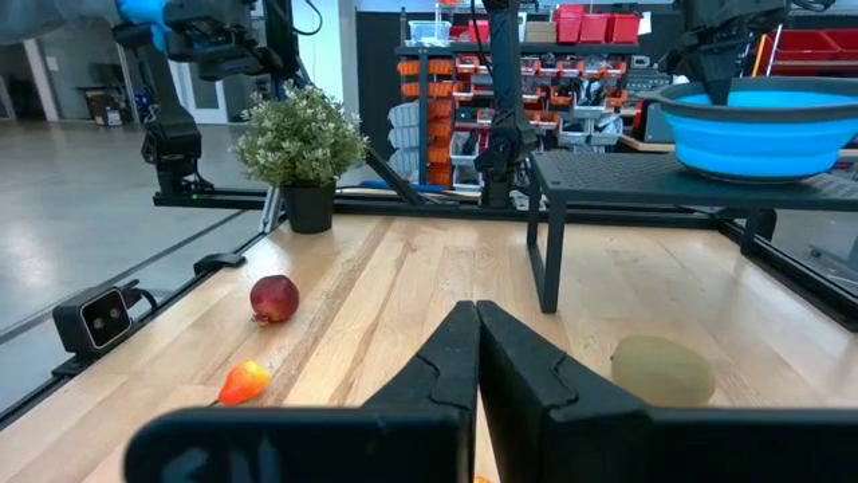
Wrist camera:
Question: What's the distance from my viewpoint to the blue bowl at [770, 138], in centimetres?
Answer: about 39.7 centimetres

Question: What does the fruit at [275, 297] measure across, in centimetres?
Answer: about 4.5 centimetres

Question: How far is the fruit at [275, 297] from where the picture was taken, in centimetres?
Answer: about 42.4 centimetres

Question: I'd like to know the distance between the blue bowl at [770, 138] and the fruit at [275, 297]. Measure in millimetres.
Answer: about 491 millimetres

